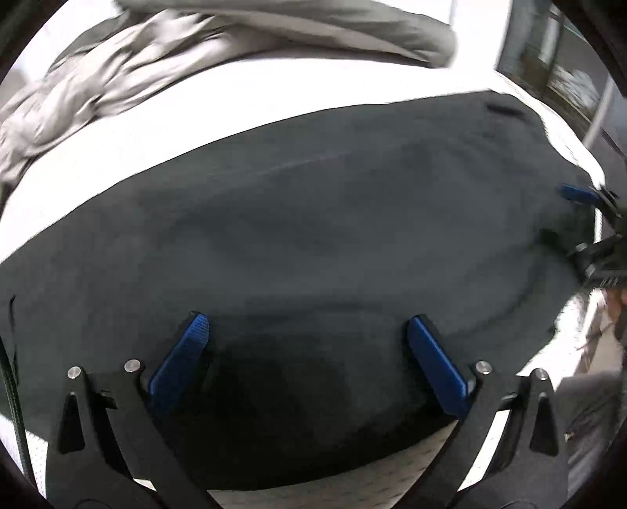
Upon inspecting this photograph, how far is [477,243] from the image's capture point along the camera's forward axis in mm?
146

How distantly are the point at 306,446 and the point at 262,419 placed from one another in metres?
0.025

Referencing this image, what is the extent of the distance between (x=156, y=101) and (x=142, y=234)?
37.9 centimetres

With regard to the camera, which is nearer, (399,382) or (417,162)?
(399,382)

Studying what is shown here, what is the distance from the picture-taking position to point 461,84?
1.308ft

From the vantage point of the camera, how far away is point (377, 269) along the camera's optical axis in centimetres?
13.5

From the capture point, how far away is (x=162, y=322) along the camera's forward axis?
118mm

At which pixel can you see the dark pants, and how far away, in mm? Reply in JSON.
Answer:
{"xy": [314, 219], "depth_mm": 157}

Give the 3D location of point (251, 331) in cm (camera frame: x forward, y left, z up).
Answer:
(11.7, 2.9, -4.1)

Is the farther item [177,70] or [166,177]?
[177,70]

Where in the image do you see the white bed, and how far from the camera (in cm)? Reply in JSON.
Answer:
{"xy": [220, 102], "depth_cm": 30.6}

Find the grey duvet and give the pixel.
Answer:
(157, 63)

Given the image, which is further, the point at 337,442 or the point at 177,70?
the point at 177,70

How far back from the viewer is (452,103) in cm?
27.9

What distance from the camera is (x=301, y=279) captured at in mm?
132

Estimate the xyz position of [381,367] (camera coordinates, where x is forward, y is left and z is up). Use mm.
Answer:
(106, -37, -58)

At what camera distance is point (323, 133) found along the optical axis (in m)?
0.220

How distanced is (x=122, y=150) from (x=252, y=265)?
30.0cm

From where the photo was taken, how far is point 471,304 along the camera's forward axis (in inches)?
4.80

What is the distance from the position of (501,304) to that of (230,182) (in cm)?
21.9
